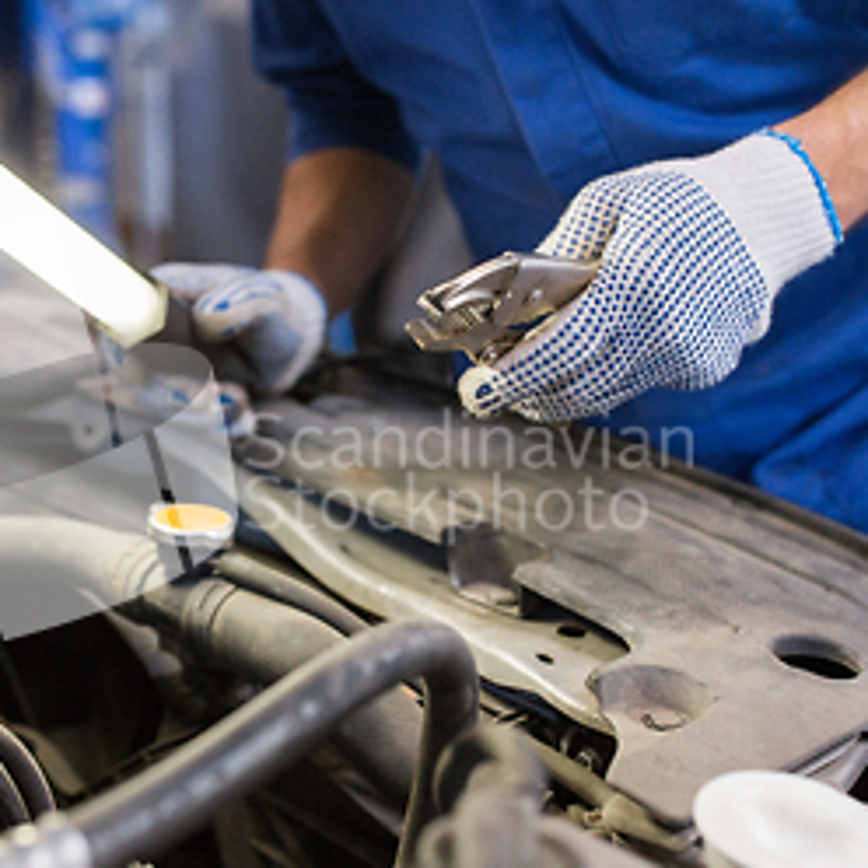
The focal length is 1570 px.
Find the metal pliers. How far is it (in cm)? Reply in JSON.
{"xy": [495, 302], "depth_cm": 70.6}
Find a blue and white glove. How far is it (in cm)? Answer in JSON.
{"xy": [666, 278], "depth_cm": 70.2}
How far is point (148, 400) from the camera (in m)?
0.905
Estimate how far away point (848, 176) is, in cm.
78.1
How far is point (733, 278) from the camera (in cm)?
72.4
